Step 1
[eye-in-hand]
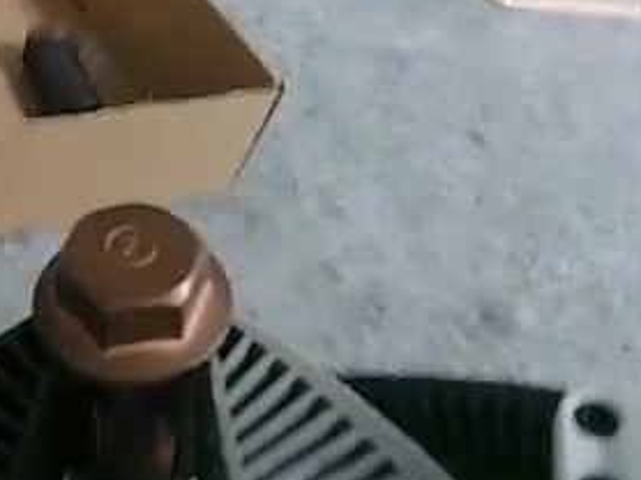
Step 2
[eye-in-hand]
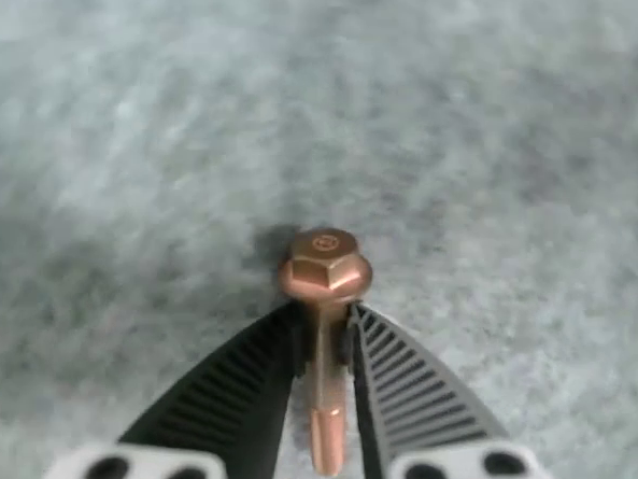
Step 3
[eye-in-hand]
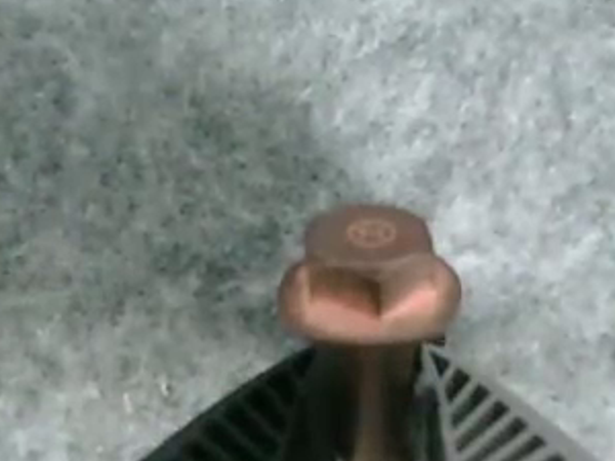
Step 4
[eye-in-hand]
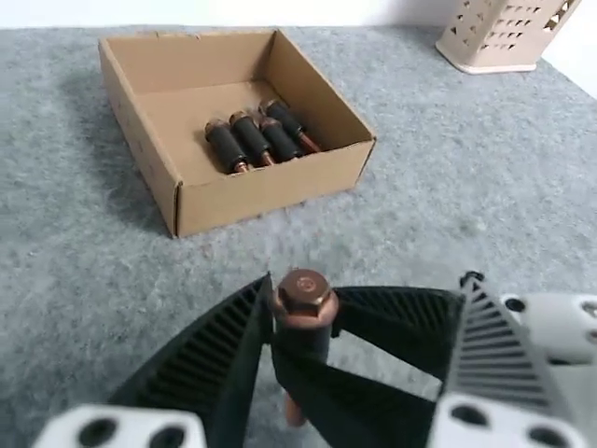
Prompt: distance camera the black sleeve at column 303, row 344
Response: ~123 mm

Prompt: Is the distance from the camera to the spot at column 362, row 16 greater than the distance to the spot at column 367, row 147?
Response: yes

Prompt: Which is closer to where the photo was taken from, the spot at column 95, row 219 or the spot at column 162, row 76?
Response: the spot at column 95, row 219

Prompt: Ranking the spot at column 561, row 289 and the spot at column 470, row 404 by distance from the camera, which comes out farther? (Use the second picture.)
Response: the spot at column 561, row 289

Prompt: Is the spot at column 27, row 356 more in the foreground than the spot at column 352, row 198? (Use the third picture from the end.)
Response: no

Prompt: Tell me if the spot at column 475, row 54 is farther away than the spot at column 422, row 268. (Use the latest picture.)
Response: yes

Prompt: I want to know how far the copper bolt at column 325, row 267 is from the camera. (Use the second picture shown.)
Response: ~103 mm

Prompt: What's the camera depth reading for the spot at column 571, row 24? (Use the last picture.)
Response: ~640 mm

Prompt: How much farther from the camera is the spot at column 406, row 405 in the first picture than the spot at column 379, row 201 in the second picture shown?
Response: 46 mm

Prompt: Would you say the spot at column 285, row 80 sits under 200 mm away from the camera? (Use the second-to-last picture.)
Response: yes

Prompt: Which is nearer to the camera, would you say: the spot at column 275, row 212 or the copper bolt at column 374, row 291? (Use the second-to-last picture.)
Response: the copper bolt at column 374, row 291

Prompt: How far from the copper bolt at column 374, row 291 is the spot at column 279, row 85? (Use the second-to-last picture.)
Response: ~39 mm

